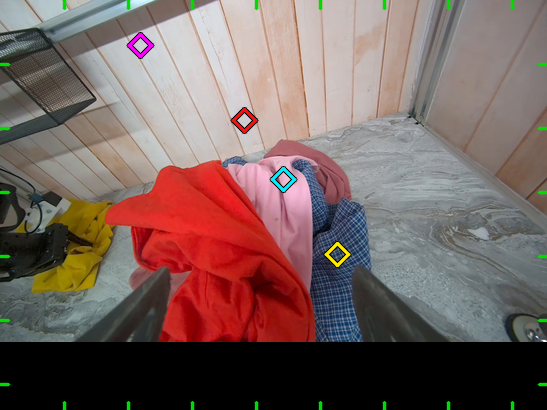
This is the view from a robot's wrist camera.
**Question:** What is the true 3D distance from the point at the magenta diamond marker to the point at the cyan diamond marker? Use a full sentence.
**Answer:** The segment joining the point at the magenta diamond marker and the point at the cyan diamond marker has a length of 0.391 m.

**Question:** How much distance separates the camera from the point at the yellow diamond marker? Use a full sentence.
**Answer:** Looking through the camera, the point at the yellow diamond marker is about 0.225 m away.

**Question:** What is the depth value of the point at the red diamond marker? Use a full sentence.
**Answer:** The scene depth at the point at the red diamond marker is 0.507 m.

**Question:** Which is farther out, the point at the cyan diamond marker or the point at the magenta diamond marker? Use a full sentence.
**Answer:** Comparing how far the point at the cyan diamond marker and the point at the magenta diamond marker are from the camera, the farther is the point at the magenta diamond marker.

